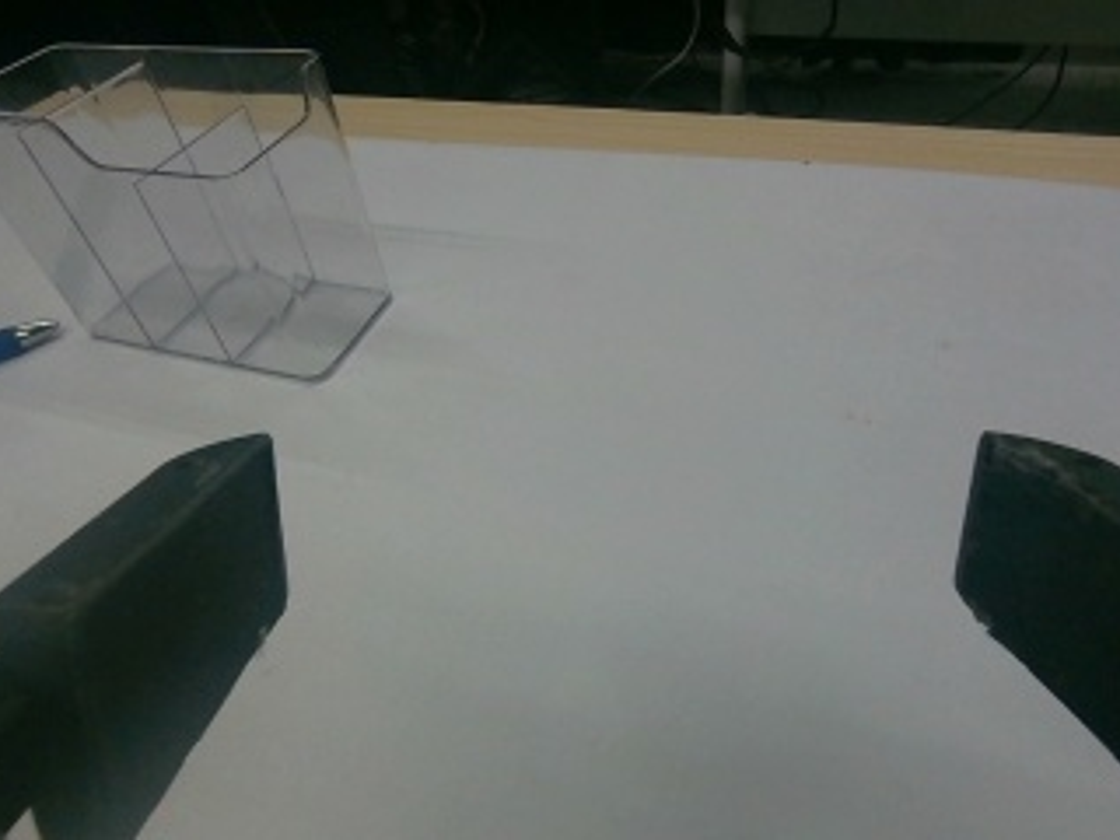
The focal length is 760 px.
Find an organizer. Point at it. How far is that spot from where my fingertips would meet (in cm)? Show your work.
Where the fingertips would meet: at (608, 463), depth ≈ 11.2 cm
Organizer: at (148, 148), depth ≈ 30.1 cm
Forward = object depth − fingertip depth = 30.1 − 11.2 = 18.9 cm
Right of the fingertips ≈ -16.8 cm
Down from the fingertips ≈ -11.4 cm
Straight-line distance = √(forward² + right² + down²) = √(18.9² + (-16.8)² + (-11.4)²) = 27.7 cm
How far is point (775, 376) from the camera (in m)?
0.26
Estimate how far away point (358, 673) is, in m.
0.20
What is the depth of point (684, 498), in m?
0.23
